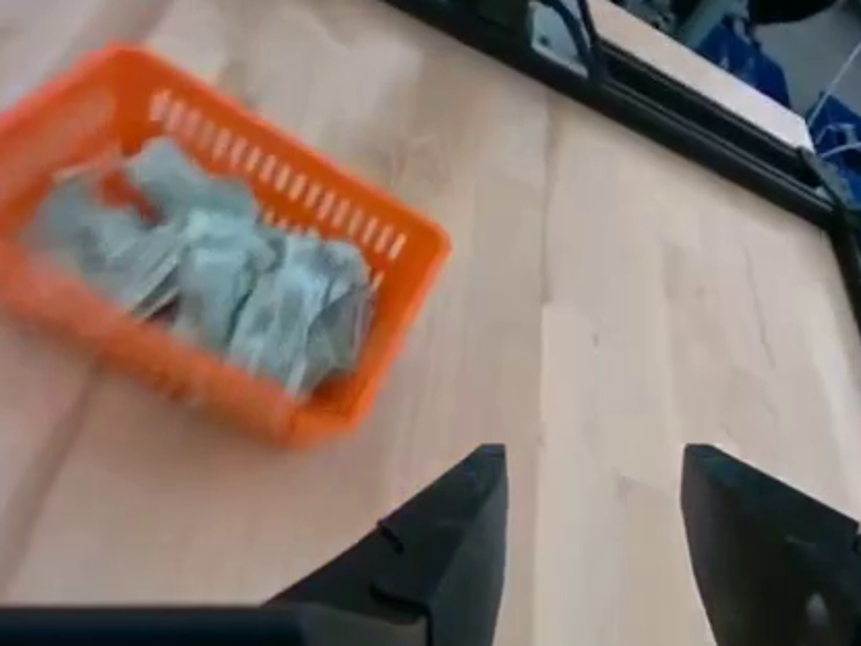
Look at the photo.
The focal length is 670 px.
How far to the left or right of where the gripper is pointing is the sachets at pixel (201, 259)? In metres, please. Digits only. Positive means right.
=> -0.131
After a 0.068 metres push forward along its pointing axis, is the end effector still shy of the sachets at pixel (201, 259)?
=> Yep.
